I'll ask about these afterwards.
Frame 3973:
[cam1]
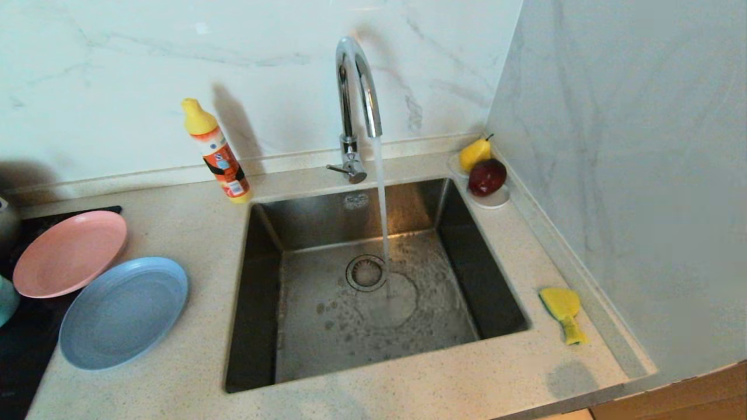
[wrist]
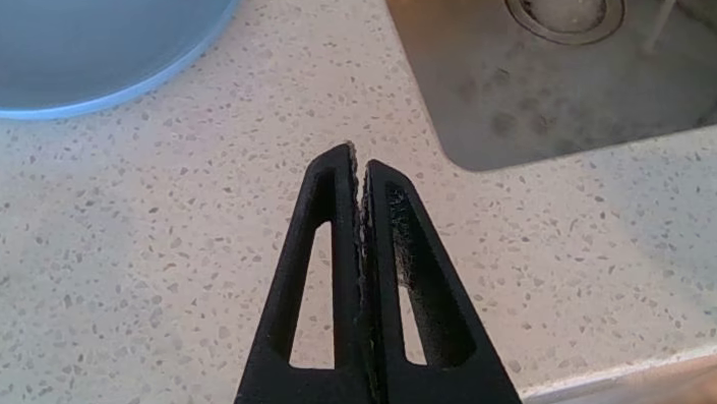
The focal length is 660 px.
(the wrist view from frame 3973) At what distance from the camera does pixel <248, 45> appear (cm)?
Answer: I'd estimate 35.0 centimeters.
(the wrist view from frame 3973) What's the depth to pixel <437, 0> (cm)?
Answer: Roughly 67.8 centimeters from the viewpoint.
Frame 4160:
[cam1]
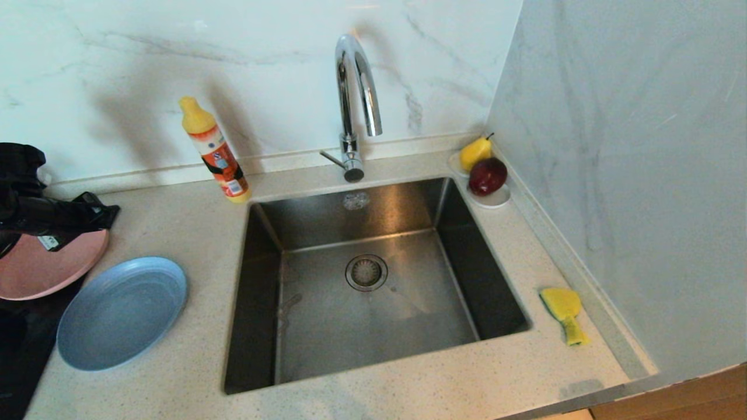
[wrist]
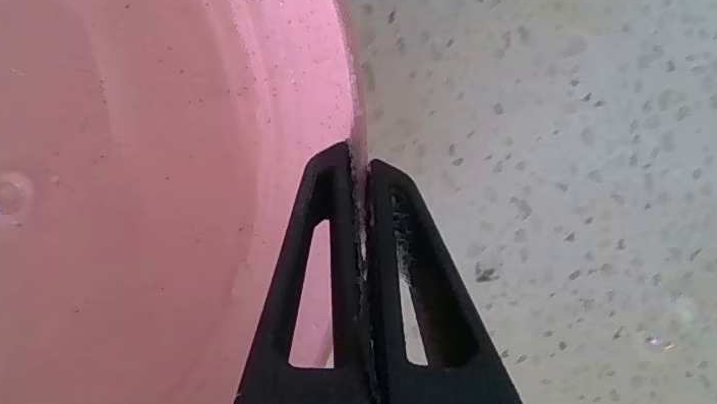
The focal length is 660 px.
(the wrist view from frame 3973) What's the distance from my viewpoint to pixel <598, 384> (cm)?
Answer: That's 28.1 centimeters.
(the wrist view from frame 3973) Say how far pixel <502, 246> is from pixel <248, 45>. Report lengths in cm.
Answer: Looks like 16.7 centimeters.
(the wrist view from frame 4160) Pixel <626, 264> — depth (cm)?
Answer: Maybe 17.9 centimeters.
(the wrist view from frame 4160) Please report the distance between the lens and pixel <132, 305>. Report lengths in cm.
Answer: It's roughly 15.3 centimeters from the lens.
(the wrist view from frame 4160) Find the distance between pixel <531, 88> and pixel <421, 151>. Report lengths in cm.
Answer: Somewhere around 3.1 centimeters.
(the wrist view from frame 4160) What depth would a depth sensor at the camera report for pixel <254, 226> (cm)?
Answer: Somewhere near 15.2 centimeters.
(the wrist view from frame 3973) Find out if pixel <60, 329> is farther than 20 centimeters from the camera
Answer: yes
